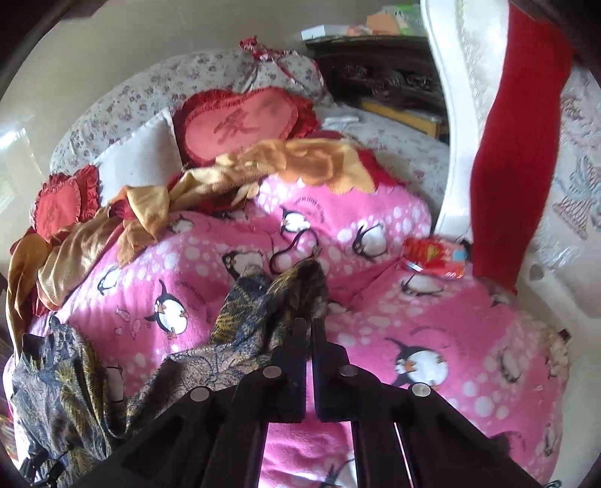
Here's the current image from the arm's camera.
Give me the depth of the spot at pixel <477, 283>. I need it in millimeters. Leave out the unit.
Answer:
240
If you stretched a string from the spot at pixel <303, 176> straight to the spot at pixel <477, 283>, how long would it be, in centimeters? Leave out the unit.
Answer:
27.6
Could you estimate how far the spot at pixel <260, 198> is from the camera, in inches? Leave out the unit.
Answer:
13.9
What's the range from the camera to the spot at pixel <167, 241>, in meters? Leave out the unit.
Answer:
0.240
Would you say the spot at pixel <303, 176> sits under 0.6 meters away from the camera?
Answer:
yes
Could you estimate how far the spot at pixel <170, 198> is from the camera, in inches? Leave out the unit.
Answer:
12.2
